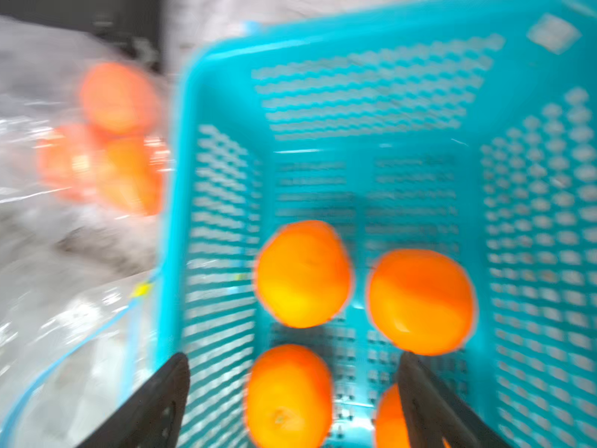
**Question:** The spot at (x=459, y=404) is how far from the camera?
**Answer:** 7.0 centimeters.

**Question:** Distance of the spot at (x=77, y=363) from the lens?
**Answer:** 28.9 centimeters.

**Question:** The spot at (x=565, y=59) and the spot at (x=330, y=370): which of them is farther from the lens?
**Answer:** The spot at (x=330, y=370).

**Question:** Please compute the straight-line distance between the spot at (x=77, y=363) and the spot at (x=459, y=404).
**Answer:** 38.8 centimeters.

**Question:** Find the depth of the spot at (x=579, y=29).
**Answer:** 13.7 centimeters.

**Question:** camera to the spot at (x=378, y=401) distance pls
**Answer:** 22.1 centimeters.

